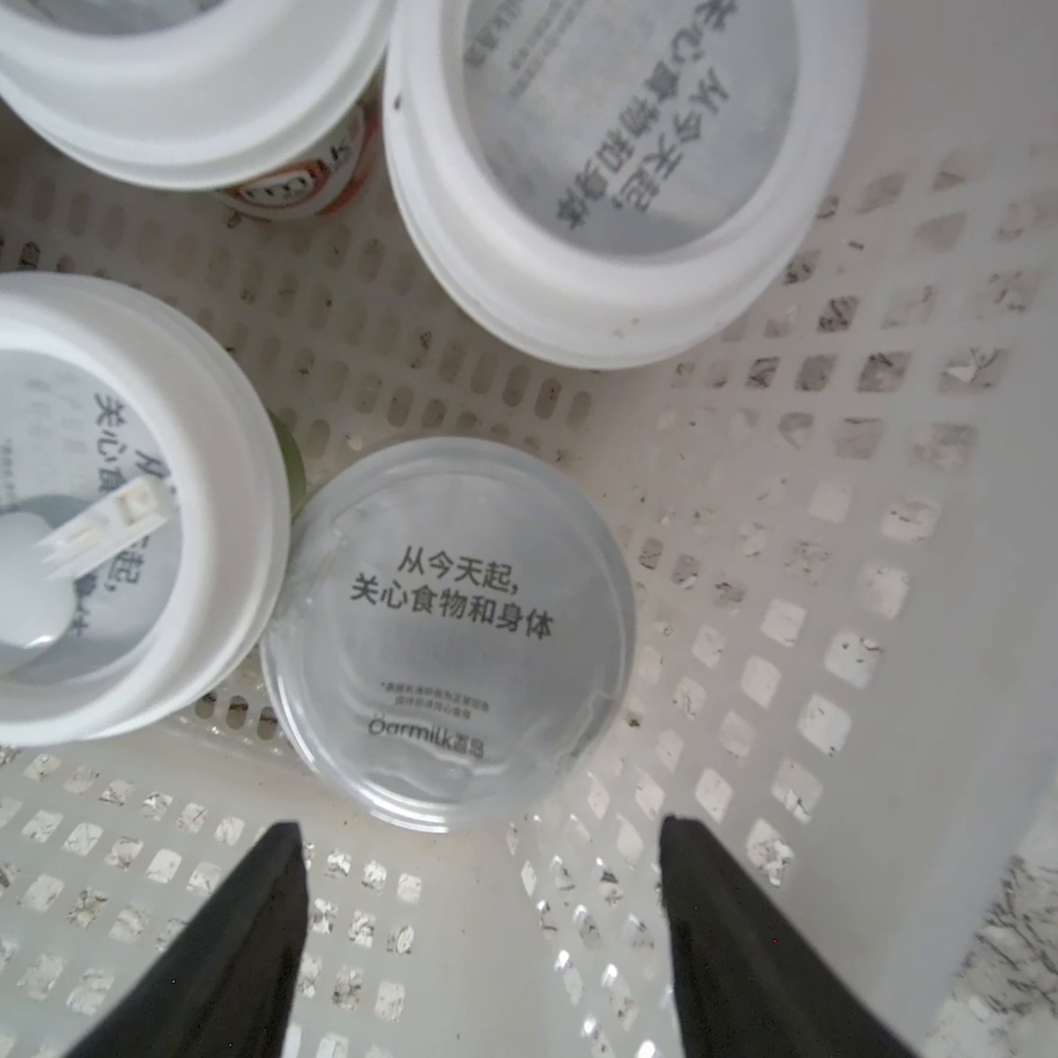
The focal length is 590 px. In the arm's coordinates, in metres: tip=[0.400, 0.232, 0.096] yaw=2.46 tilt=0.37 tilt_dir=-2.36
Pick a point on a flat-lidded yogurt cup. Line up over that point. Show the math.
Flat-lidded yogurt cup: at (448, 632)
Where the gripper would land: (470, 810)
Gap right in the image ≈ -0.004 m
Gap up in the image ≈ 0.030 m
Image right, in the arm's axes = (cos(yaw), sin(yaw)) = (cos(2.46), sin(2.46)) = (-0.777, 0.630)
Image up, in the arm's axes = (-sin(yaw), cos(yaw)) = (-0.630, -0.777)
Move = gap right × image right + gap up × image up = -0.004 × (-0.777, 0.630) + 0.030 × (-0.630, -0.777) = (-0.016, -0.026) m
Goal = tip + move = (0.400, 0.232) + (-0.016, -0.026) = (0.384, 0.206) m
Distance to move = √((-0.016)² + (-0.026)²) = 0.031 m
Lined up before moving (within 0.02 m)? 0.031 ≥ 0.02, so no
